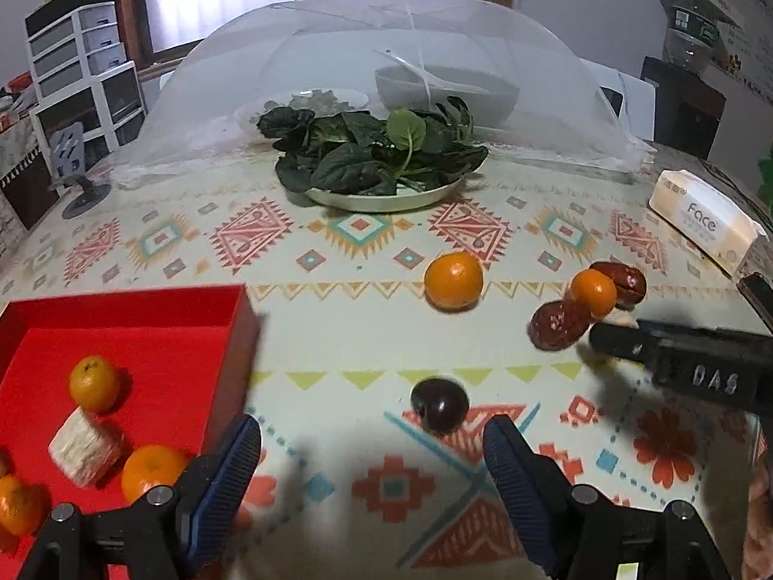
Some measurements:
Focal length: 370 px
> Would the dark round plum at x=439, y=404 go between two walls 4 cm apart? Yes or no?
Yes.
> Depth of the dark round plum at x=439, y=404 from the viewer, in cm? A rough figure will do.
The camera is 16 cm from the dark round plum at x=439, y=404.
